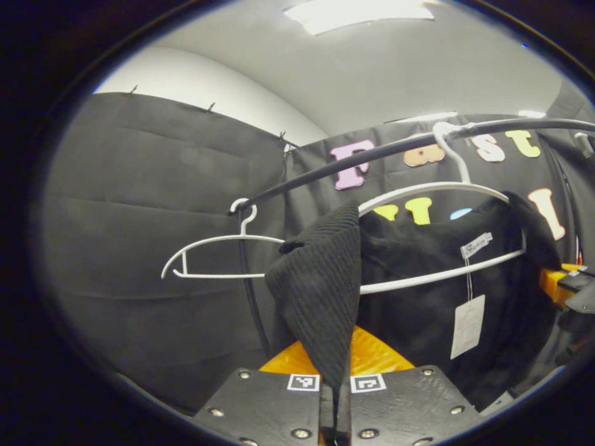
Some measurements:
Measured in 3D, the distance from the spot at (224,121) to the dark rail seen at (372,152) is 122cm.
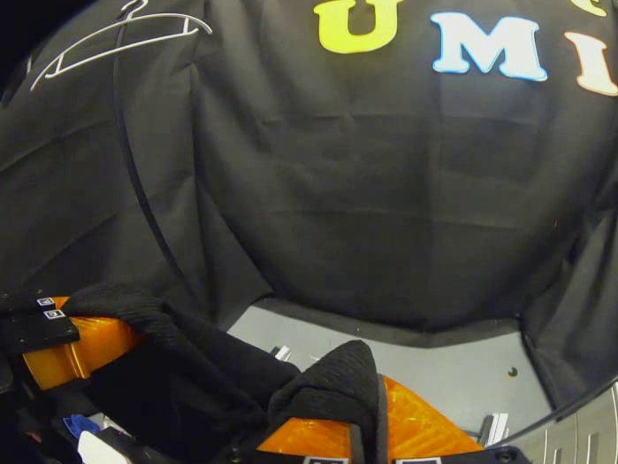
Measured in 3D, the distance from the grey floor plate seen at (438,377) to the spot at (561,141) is 106cm.
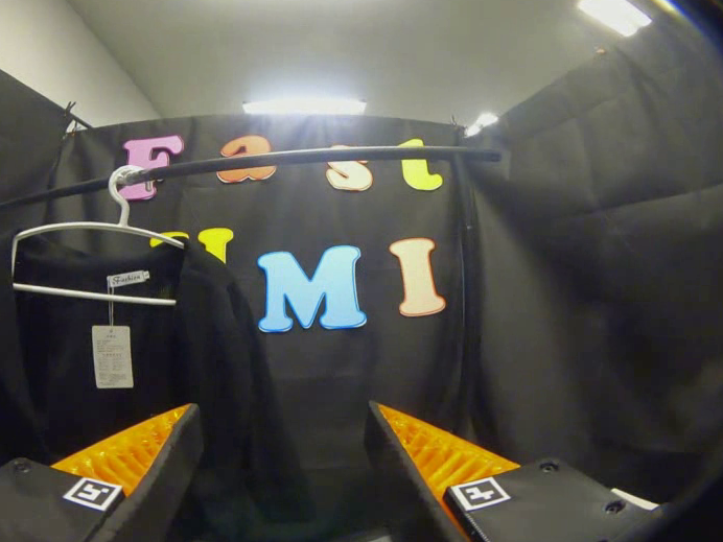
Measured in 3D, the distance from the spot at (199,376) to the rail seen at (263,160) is 31cm.
